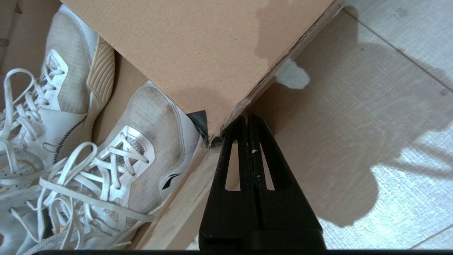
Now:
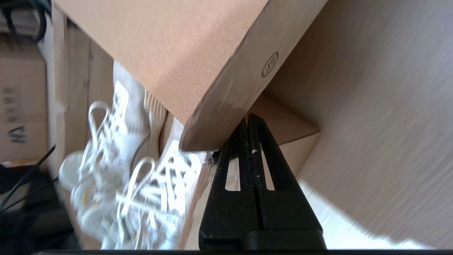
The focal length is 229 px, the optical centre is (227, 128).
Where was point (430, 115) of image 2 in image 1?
hidden
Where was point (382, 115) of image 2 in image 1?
hidden
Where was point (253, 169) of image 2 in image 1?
on the gripper
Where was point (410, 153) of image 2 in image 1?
hidden
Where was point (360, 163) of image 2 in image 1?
hidden
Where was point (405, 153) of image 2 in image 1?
hidden
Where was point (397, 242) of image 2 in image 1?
out of view
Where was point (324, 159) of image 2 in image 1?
hidden
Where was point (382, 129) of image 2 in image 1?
hidden
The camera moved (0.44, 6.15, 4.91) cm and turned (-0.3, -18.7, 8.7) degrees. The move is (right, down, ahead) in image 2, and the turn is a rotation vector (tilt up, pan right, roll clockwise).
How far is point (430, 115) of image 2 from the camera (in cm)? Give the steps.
Same point in image 1: hidden, so can't triangulate
Estimated depth: about 13.6 cm
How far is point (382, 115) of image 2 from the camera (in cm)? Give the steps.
Same point in image 1: hidden, so can't triangulate
Estimated depth: about 15.4 cm
